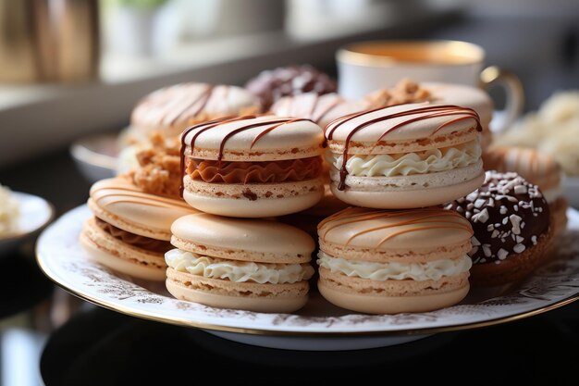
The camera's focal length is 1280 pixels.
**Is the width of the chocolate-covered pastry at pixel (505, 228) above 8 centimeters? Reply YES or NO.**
NO.

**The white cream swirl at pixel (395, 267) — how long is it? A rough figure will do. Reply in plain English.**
Based on the photo, the length of the white cream swirl at pixel (395, 267) is estimated at 5 centimeters.

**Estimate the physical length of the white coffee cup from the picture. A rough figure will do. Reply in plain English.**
Lengthwise, the white coffee cup comes in at around 9 centimeters.

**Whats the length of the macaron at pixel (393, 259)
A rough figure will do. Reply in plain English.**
Lengthwise, the macaron at pixel (393, 259) comes in at around 5 centimeters.

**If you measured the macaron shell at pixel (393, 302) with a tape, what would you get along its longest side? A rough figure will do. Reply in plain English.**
Measured along its longest side, the macaron shell at pixel (393, 302) is about 5 centimeters.

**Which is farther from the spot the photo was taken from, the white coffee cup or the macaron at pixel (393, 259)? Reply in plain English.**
Of the white coffee cup and the macaron at pixel (393, 259), the one with the larger depth is the white coffee cup.

